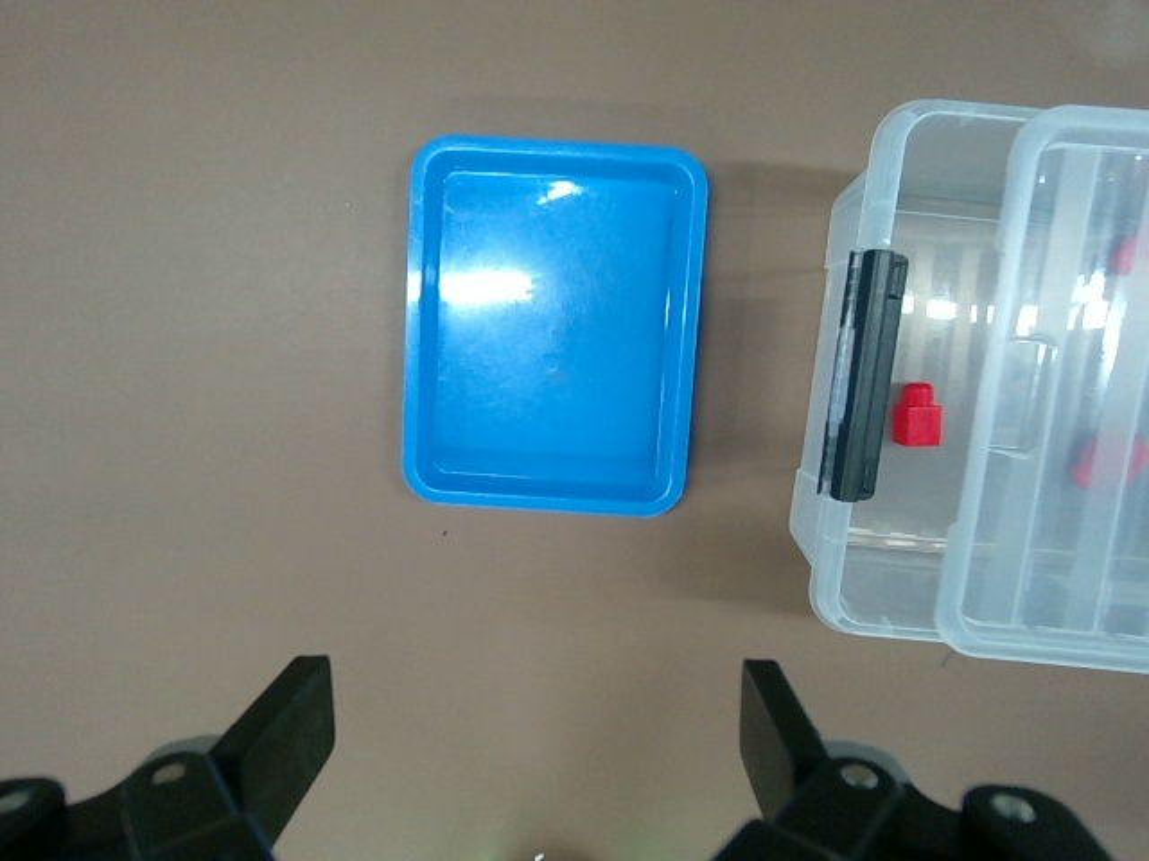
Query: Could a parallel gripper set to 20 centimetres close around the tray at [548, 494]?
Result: no
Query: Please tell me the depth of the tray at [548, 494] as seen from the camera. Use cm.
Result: 66.1 centimetres
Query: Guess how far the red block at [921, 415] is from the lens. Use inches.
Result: 24.6 inches
